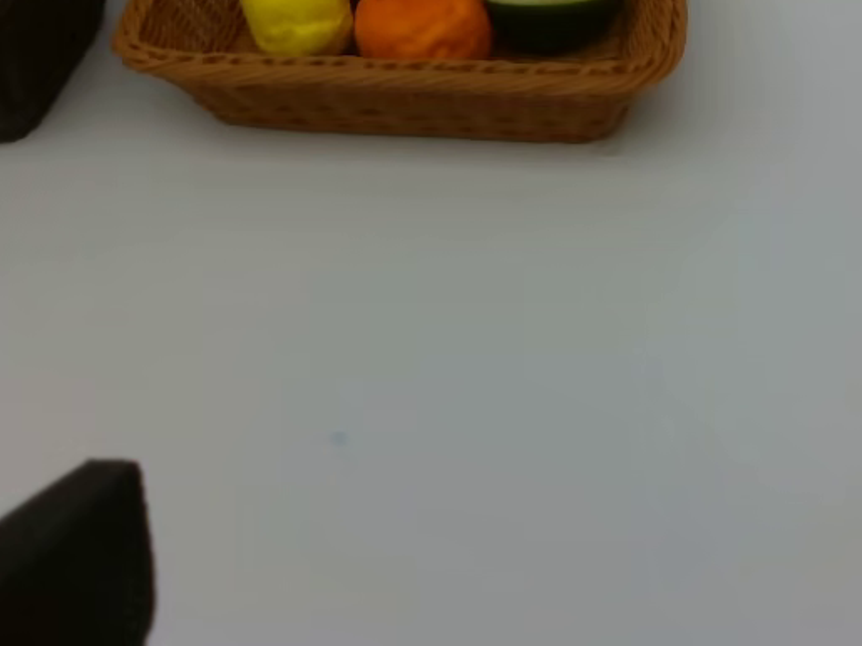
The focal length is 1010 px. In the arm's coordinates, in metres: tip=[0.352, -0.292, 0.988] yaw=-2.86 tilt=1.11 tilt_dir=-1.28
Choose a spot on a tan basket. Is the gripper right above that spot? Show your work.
Tan basket: pixel (409, 101)
Spot straight below the gripper: below the image
Gap right in the image ≈ -0.066 m
Gap up in the image ≈ 0.354 m
Image right, in the arm's axes = (cos(yaw), sin(yaw)) = (cos(-2.86), sin(-2.86)) = (-0.961, -0.278)
Image up, in the arm's axes = (-sin(yaw), cos(yaw)) = (0.278, -0.961)
Move = gap right · image right + gap up · image up = -0.066 · (-0.961, -0.278) + 0.354 · (0.278, -0.961) = (0.162, -0.322) m
Target = tip + move = (0.352, -0.292) + (0.162, -0.322) = (0.514, -0.614) m
Length of the move = √(0.162² + (-0.322)²) = 0.360 m
Lined up (within 0.02 m)? 0.360 ≥ 0.02, so no
